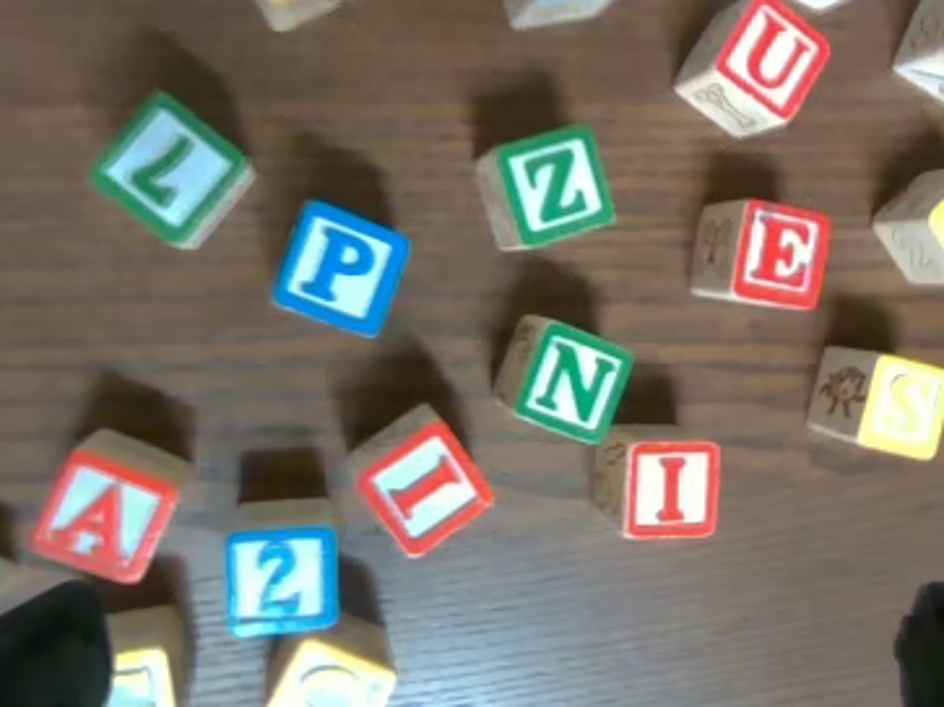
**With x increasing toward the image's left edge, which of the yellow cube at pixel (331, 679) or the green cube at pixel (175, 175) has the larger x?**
the green cube

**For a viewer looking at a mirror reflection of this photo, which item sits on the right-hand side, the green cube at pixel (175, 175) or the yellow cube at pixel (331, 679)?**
the green cube

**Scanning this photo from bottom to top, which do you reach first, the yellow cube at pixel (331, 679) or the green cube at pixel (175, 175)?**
the yellow cube

